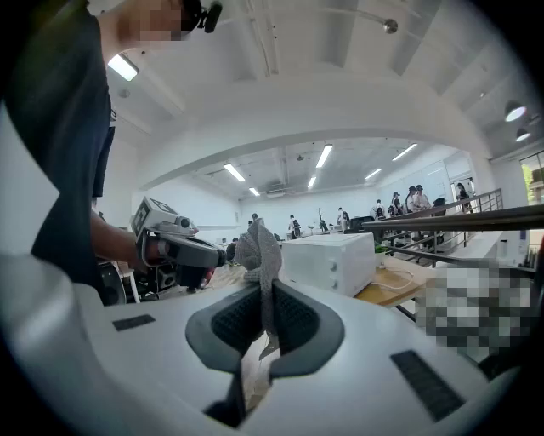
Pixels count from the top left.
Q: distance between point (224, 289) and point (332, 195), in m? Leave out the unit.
6.24
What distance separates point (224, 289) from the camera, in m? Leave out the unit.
0.09
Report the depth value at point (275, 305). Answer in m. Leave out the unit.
0.09
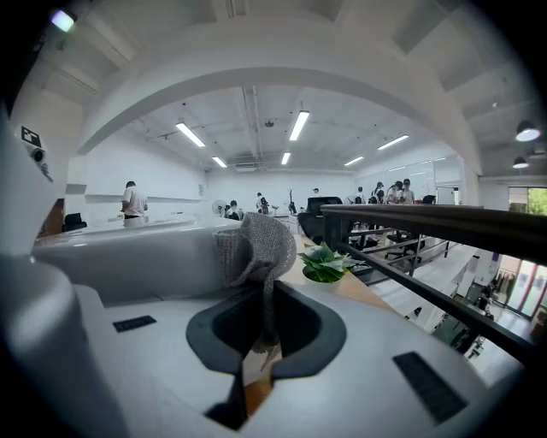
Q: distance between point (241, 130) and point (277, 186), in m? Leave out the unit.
2.65
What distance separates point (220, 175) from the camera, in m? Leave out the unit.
5.38
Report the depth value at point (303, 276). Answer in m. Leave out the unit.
0.31
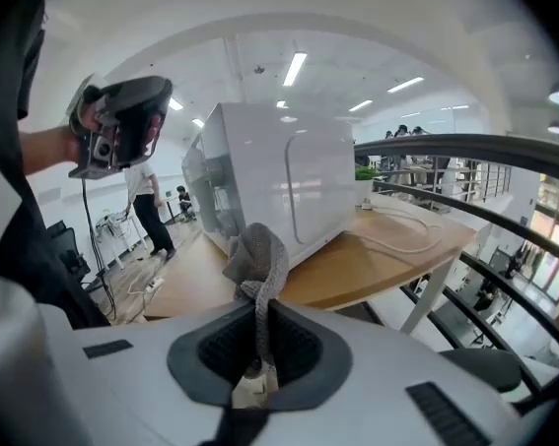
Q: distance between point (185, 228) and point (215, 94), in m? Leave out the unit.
3.71
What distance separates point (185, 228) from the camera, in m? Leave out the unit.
3.40
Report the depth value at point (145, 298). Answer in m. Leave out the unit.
1.17
